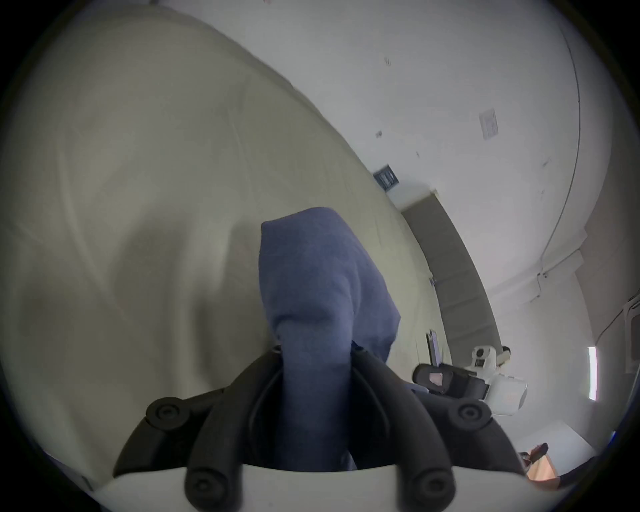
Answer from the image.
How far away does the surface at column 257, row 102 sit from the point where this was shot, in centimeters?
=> 25.2
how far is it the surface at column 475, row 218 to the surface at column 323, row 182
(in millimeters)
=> 1979
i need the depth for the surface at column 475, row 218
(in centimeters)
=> 148.7
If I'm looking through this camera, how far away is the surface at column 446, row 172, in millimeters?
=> 1109
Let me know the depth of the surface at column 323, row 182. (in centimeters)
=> 32.2
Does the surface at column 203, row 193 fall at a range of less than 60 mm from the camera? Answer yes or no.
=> no
